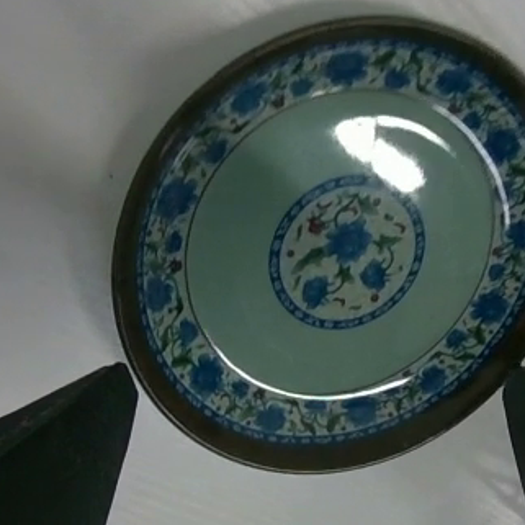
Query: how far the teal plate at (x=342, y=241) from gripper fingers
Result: 67 millimetres.
